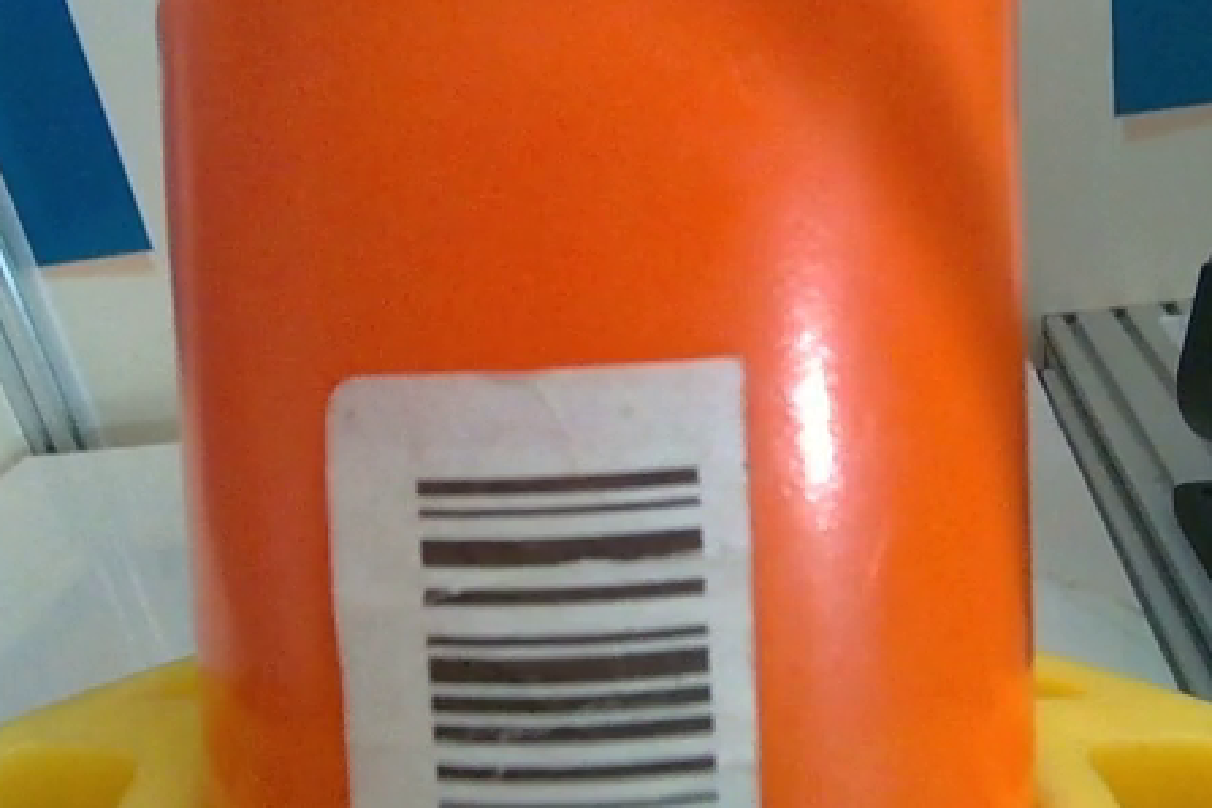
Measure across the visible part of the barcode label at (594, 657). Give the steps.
Actual span ≈ 2.0 cm
Opposite edges: (345, 670), (751, 650)
Apparent span = √((751 - 345)² + (670 - 650)²) = 406 px
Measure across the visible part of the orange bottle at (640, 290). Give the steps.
Actual span ≈ 4.8 cm
Opposite edges: (179, 303), (1014, 281)
Apparent span = √((1014 - 179)² + (303 - 281)²) = 835 px
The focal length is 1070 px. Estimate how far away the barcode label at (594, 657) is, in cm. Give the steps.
Depth = focal length × actual span / apparent span = 1070 × 2.0 / 406 = 5.3 cm
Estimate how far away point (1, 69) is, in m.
0.74
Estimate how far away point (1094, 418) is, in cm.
56.4
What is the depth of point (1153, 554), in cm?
45.6
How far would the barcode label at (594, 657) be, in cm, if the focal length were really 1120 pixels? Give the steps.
Depth = focal length × actual span / apparent span = 1120 × 2.0 / 406 = 5.5 cm
